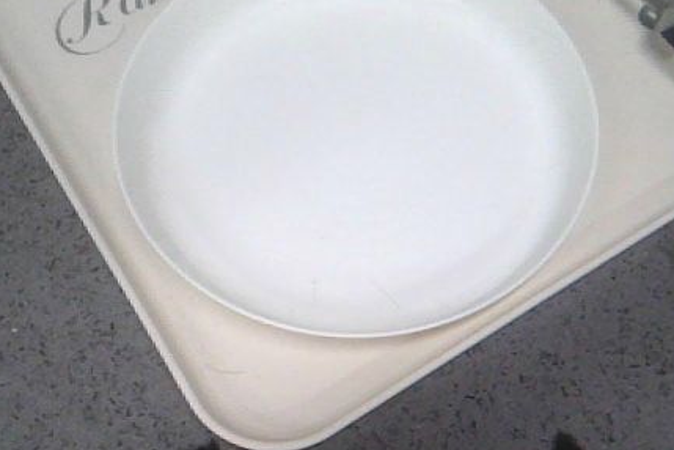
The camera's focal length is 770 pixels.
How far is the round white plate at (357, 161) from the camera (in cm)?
29.3
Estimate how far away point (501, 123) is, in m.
0.318
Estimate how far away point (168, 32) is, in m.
0.314
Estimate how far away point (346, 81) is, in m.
0.326
